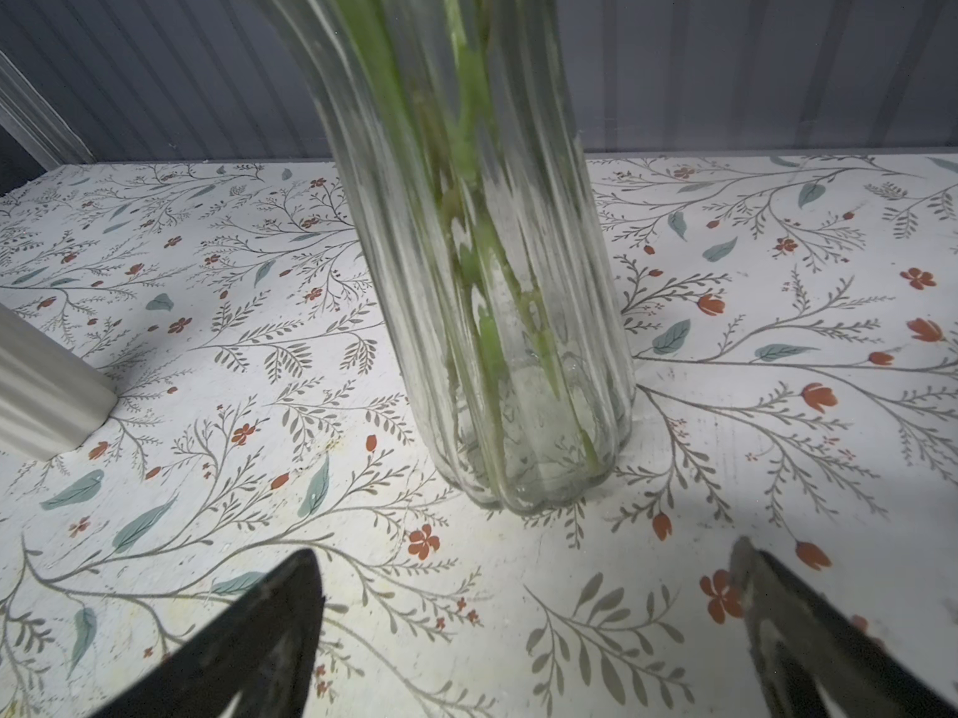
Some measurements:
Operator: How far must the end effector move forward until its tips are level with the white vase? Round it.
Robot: 6 in
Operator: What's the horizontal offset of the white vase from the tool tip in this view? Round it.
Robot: 11 in left
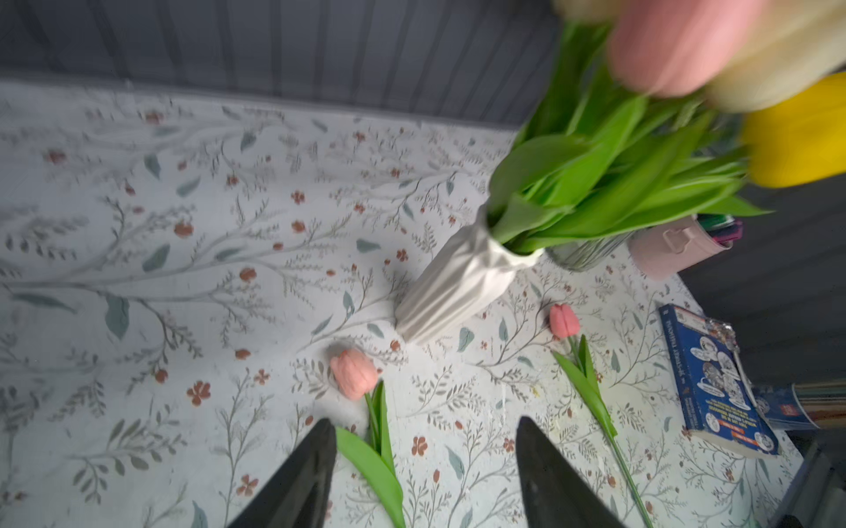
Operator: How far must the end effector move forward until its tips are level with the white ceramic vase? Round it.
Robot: 5 in
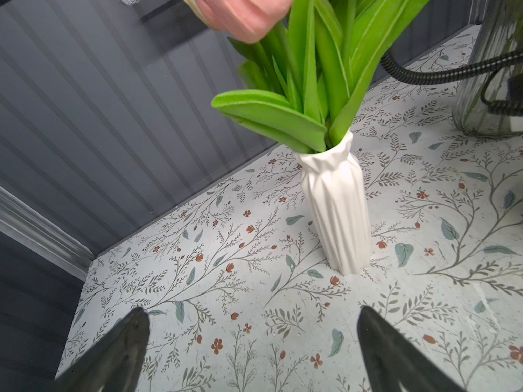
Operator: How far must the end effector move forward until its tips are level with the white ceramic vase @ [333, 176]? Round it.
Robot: 5 in
